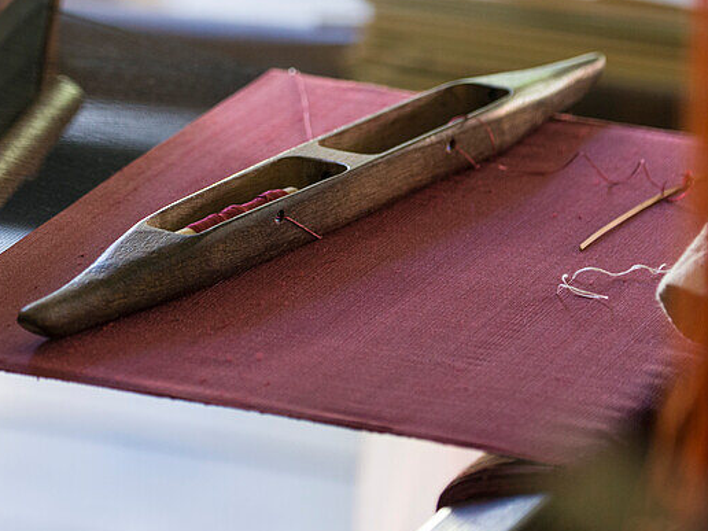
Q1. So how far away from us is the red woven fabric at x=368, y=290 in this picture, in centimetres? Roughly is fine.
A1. 137 centimetres.

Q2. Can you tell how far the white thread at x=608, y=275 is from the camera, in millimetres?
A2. 1396 millimetres.

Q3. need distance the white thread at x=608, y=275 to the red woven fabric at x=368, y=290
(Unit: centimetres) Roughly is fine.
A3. 13 centimetres.

